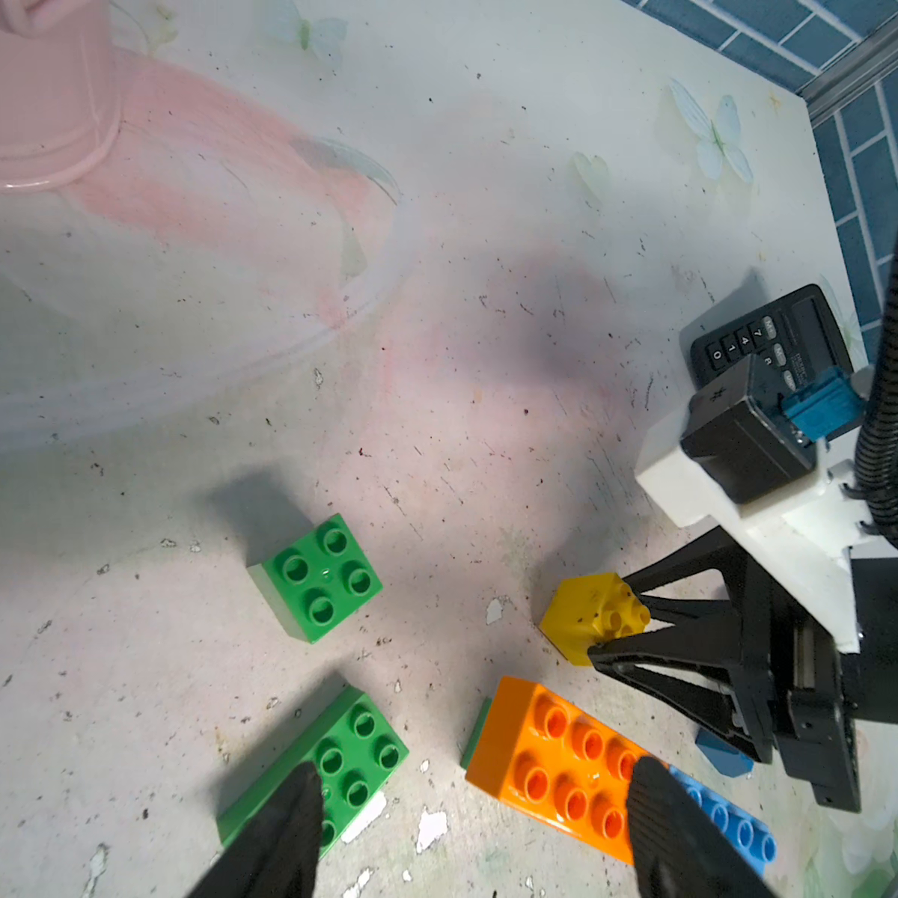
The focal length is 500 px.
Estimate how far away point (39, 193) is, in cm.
18.4
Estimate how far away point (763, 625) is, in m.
0.186
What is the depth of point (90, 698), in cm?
17.1
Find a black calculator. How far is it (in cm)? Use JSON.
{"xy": [789, 331], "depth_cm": 40.7}
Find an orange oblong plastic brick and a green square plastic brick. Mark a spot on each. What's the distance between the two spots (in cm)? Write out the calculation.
Orange oblong plastic brick: at (549, 762), depth ~ 14.8 cm
Green square plastic brick: at (320, 581), depth ~ 17.8 cm
Gap in the image plane ~ 8.8 cm
Depth gap = 17.8 - 14.8 = 3.0 cm
Straight-line distance = sqrt(gap in the image plane**2 + depth gap**2) = sqrt(8.8**2 + 3.0**2) = 9.3 cm
